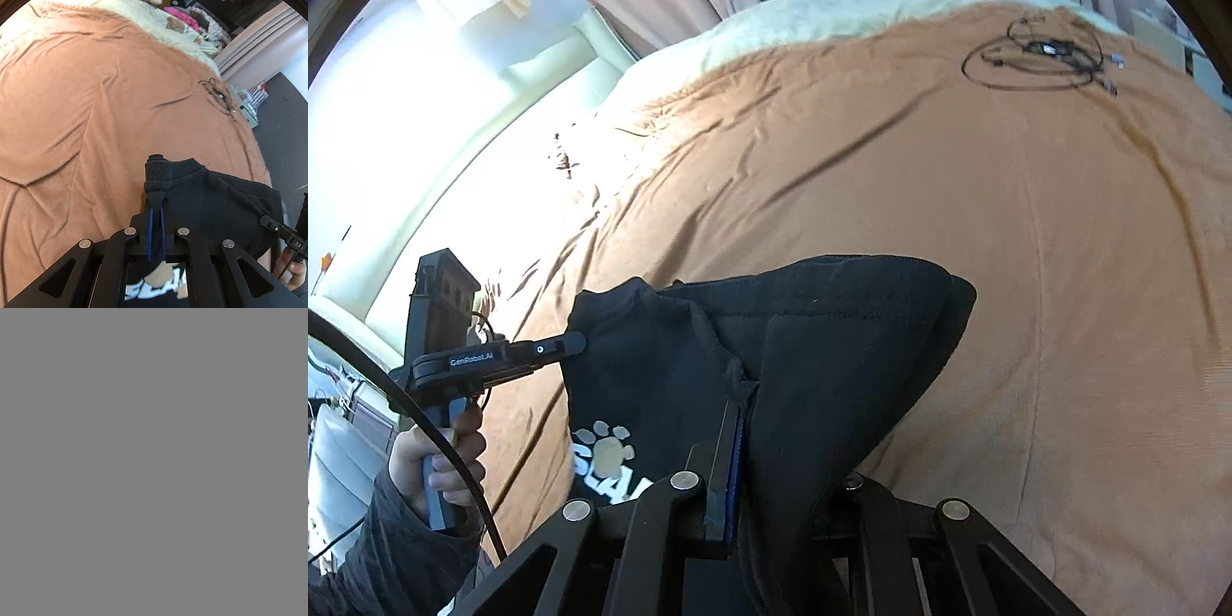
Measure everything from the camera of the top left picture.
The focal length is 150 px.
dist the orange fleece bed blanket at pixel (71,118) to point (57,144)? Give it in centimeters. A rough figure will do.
Around 5 cm.
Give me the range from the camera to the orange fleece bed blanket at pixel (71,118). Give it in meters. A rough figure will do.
Depth: 0.18 m.
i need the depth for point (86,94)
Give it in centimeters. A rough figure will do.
22 cm or so.
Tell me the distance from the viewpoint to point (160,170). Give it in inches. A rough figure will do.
That's 5 in.
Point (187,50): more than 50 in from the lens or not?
no
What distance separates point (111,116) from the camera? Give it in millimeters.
I'd say 227 mm.
